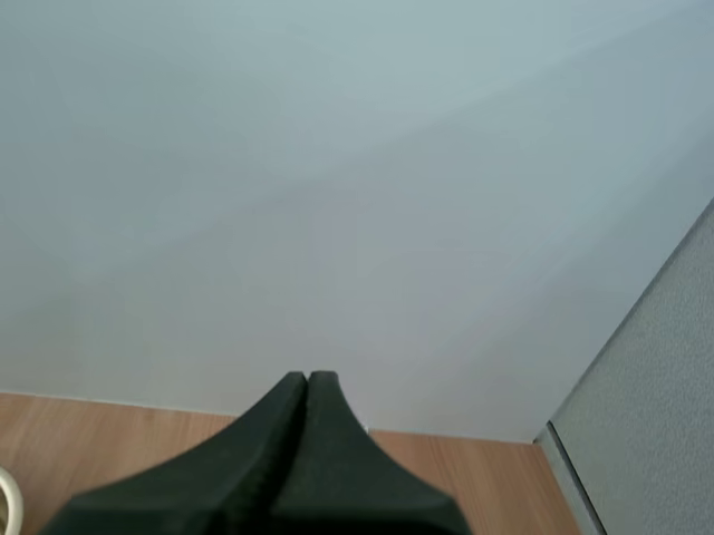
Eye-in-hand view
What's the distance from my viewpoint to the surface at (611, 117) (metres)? 0.367 metres.
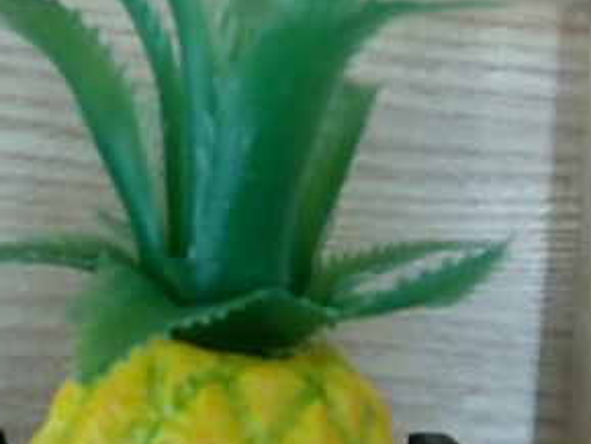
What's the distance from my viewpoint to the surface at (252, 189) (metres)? 0.096 metres.
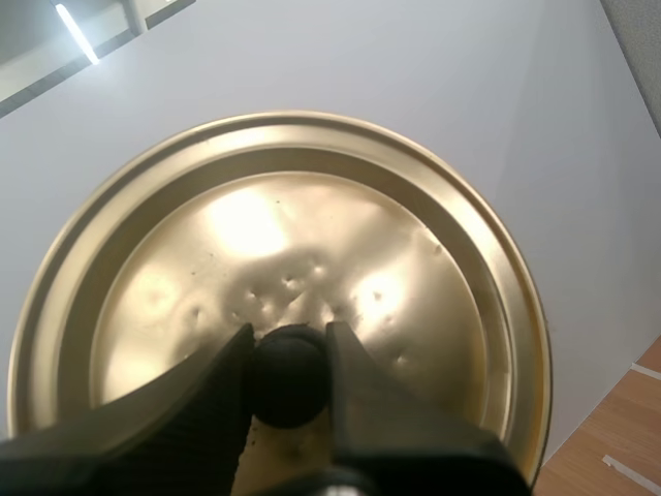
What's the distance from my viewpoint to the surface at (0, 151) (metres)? 0.353 metres.
